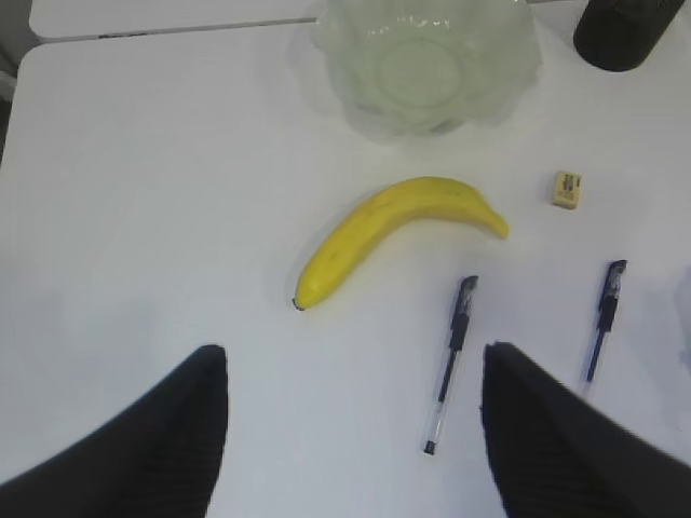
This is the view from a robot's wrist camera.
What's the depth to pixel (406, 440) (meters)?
0.413 metres
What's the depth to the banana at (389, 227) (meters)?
0.461 metres
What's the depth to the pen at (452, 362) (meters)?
0.436 metres
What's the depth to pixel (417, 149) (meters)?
0.523 metres
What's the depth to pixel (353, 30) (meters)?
0.552 metres
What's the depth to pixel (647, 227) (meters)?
0.489 metres
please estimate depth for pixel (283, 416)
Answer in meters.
0.421 metres
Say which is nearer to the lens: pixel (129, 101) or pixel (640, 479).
pixel (640, 479)
